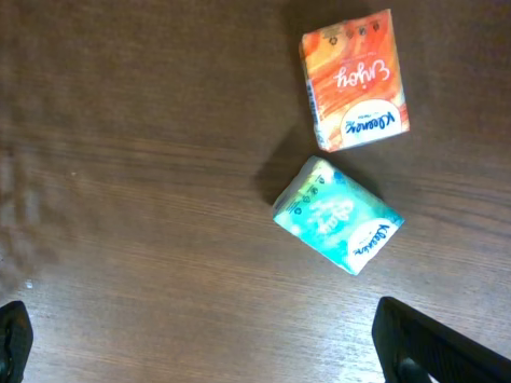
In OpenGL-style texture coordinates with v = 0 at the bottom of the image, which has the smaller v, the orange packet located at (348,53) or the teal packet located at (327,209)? The teal packet
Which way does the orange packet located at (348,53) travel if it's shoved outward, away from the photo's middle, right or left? Right
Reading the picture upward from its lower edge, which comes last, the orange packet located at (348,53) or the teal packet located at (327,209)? The orange packet
